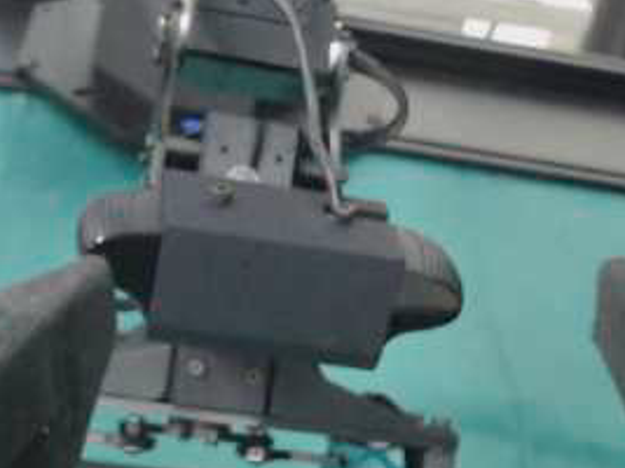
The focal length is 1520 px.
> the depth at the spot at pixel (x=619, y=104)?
0.920 m
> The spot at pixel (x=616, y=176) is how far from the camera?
0.825 m
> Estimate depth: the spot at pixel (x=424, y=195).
0.780 m
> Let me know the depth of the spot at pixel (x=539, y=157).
0.832 m
